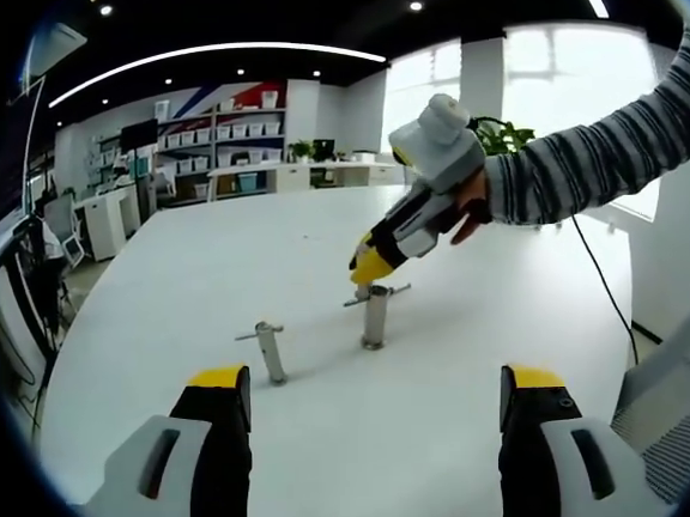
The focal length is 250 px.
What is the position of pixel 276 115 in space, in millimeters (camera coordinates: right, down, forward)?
(-1502, -2965, 4581)

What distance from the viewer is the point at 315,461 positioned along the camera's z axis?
13.5 centimetres

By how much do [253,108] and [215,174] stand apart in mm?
2564

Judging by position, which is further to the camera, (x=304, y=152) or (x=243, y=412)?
(x=304, y=152)

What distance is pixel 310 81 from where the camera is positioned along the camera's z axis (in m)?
4.634

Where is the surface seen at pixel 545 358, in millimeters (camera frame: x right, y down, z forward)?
(222, 114, 203)

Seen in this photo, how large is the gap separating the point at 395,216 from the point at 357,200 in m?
0.670

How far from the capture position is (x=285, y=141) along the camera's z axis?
4.813 meters

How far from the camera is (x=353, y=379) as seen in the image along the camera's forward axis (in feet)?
0.685

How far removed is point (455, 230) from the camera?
60.7 cm

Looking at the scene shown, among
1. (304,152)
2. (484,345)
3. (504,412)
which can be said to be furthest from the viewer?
(304,152)

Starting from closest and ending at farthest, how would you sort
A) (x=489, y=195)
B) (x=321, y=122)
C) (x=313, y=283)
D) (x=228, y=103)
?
(x=489, y=195), (x=313, y=283), (x=228, y=103), (x=321, y=122)

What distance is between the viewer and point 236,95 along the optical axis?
14.116ft

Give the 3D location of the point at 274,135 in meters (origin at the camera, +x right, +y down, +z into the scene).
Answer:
(-1.482, -2.496, 4.653)

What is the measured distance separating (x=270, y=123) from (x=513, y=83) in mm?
4414

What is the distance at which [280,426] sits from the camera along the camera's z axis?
0.161m

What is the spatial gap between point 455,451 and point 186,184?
5453 mm

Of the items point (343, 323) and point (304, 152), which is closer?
point (343, 323)

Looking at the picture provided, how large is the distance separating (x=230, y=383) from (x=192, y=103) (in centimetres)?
612.3

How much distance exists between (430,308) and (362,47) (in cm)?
504.1

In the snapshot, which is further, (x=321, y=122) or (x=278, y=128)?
(x=321, y=122)

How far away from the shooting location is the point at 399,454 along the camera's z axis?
0.139 meters

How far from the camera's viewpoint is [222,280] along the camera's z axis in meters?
0.363
